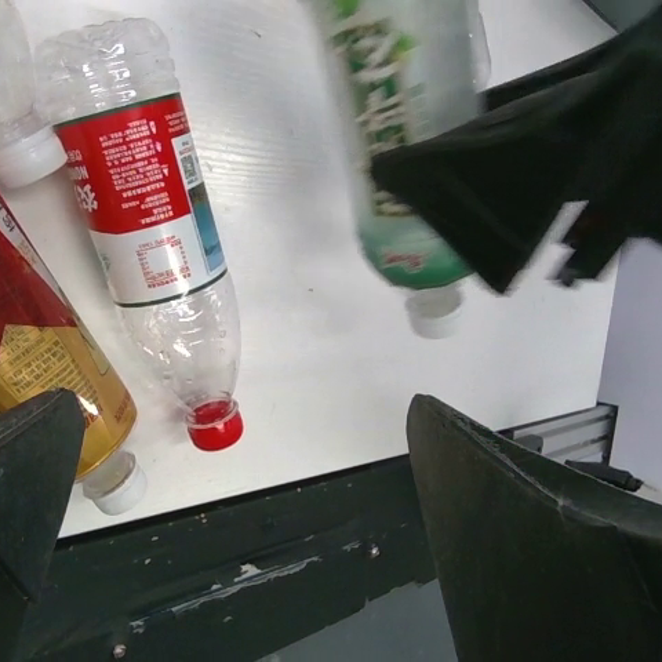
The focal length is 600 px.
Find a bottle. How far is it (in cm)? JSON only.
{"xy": [108, 86], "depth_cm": 26.5}
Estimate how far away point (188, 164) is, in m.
0.284
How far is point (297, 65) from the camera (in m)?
0.388
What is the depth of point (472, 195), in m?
0.229
